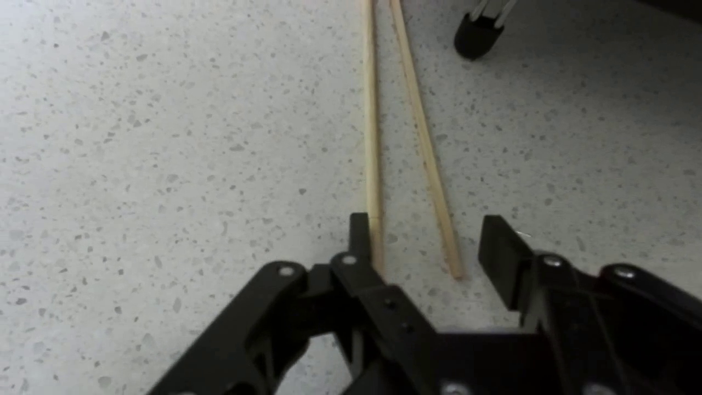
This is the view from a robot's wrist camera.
Distance of the counter at [219, 137] relative to the spot at [668, 107] in centimetres? A rough figure will do. Digits only.
Answer: 23
does the counter at [219, 137] exceed 10cm in distance from the camera
Reply YES or NO.
Answer: YES
How far is the spot at [387, 239] from where the picture was taken in centimetres? A rough figure will do. Digits only.
Answer: 18
How far is the spot at [144, 294] from me, looking through this camera in centimetres? A rough figure will do. Digits only.
Answer: 16
